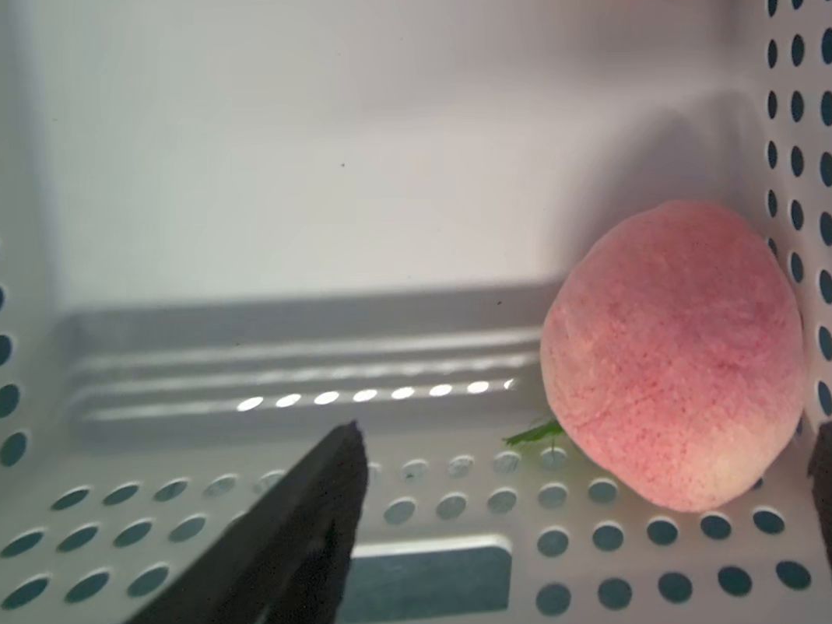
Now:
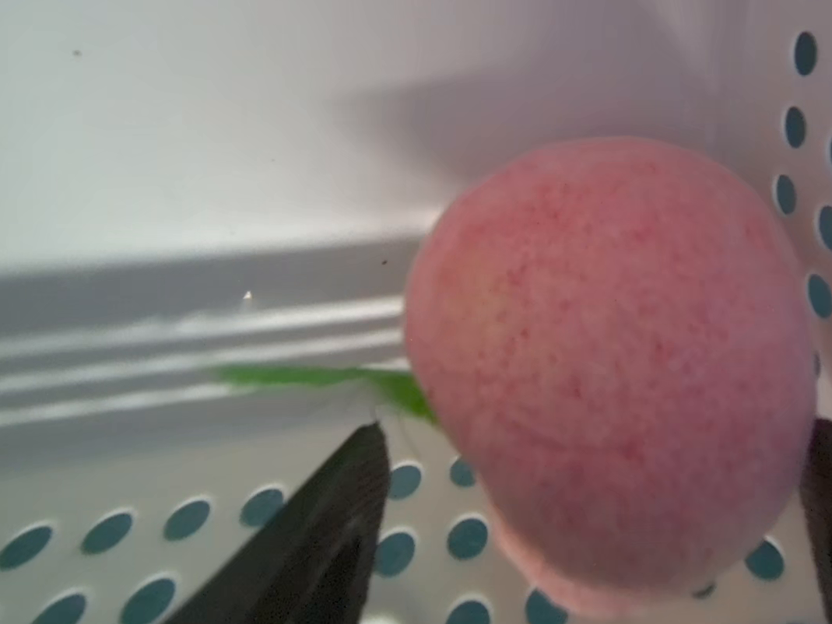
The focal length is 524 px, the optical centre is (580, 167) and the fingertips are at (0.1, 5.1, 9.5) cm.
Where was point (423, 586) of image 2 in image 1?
[521, 520]
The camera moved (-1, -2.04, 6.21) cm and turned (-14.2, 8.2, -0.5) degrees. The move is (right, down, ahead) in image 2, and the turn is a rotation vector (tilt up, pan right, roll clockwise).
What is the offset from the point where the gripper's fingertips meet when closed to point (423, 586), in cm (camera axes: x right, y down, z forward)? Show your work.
Match in image 1: (521, 520)
Lens distortion: small
Corrected for the turn = (521, 520) rotated by (14.2, -8.2, 0.5) degrees = (453, 361)
Parallax in y = 361 − 586 = -225 px
Pixels from centre = 361 − 167 = 194 px
Depth = (focal length × move down − pixels from centre × move ahead) / parallax = (524 × (-2.04) − 194 × 6.21) / (-225) = (-1068.96 − 1204.74) / (-225) = -2273.7 / (-225) = 10.1 cm
Right of the camera ≈ -3.0 cm
Down from the camera ≈ 7.6 cm
Offset = (right, down, depth) − fingertips = (-3.0, 7.6, 10.1) − (0.1, 5.1, 9.5) = (-3.1, 2.5, 0.6) cm
Between the fingers? no
